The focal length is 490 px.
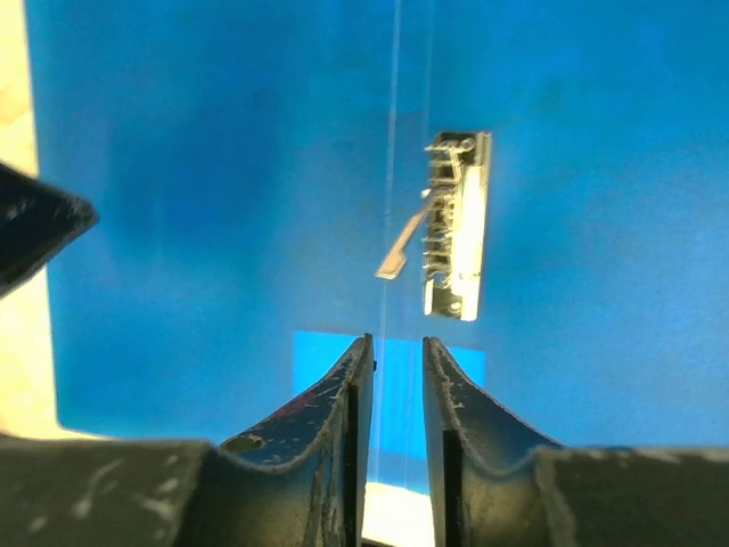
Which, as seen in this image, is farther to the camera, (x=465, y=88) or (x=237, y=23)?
(x=237, y=23)

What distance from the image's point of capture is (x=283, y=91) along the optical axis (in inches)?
11.36

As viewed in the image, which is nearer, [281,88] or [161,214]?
[281,88]

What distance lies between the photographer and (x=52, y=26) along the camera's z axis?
0.33m

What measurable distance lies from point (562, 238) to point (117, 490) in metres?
0.25

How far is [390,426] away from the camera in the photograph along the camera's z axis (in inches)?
11.66

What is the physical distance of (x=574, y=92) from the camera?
0.781 feet

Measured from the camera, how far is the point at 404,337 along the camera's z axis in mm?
285

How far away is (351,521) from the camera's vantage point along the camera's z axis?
8.3 cm

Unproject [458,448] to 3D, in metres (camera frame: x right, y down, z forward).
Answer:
(0.013, 0.025, 0.069)

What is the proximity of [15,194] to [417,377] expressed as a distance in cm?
21.5

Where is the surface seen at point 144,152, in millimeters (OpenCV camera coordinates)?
(-138, -77, 324)

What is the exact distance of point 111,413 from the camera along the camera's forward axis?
1.200 feet

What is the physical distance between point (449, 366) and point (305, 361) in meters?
0.21

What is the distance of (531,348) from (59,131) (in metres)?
0.33

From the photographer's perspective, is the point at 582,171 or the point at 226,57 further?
the point at 226,57

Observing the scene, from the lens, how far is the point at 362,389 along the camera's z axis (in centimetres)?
10.8
